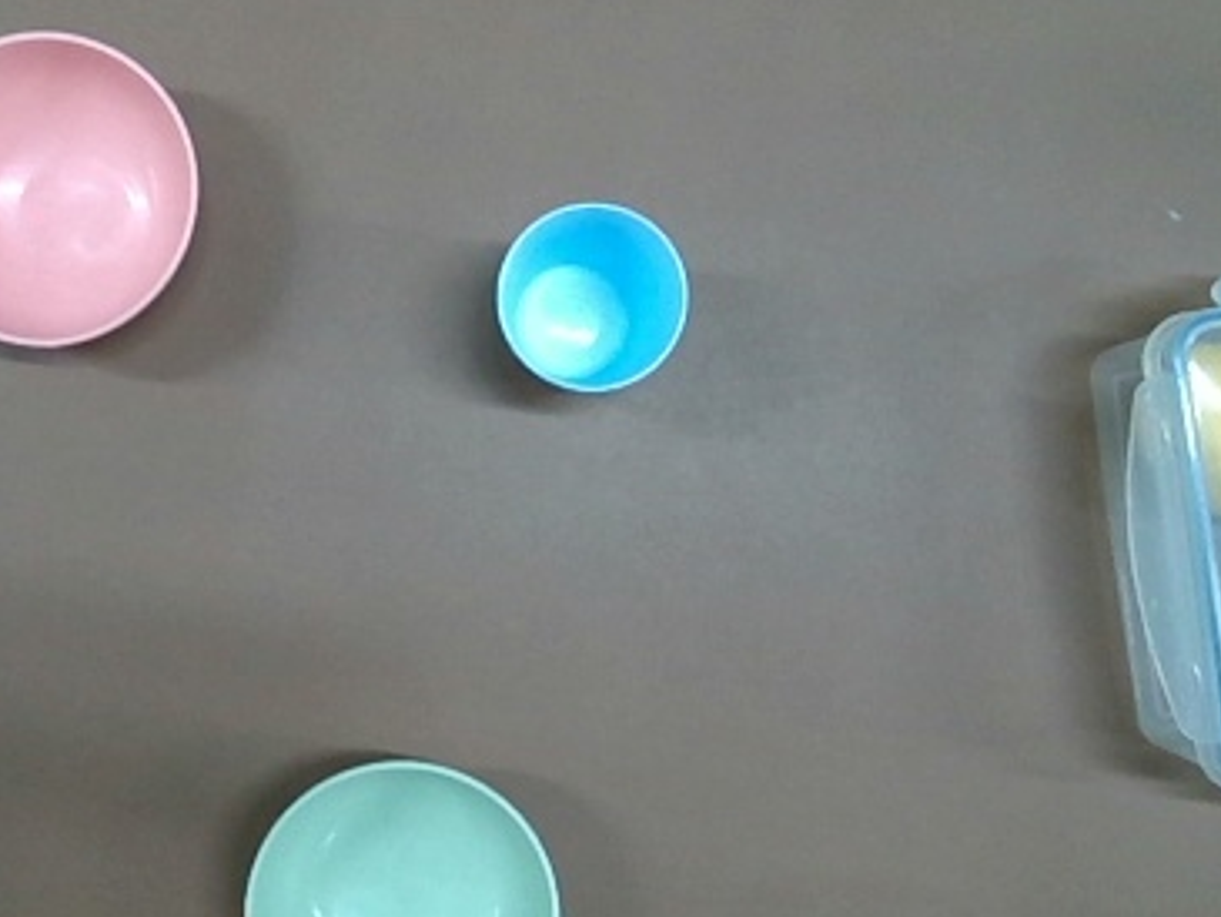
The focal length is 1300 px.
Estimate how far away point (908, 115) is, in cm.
59.5
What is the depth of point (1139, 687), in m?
0.592
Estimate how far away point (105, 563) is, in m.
0.606
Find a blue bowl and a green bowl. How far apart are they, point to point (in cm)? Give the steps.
Blue bowl: pixel (593, 286), depth ≈ 58.9 cm
Green bowl: pixel (399, 888), depth ≈ 59.6 cm
Difference in the image plane ≈ 29.0 cm
Depth difference = 59.6 - 58.9 = 0.7 cm
Total distance = √(difference in the image plane² + depth difference²) = √(29.0² + 0.7²) = 29.0 cm
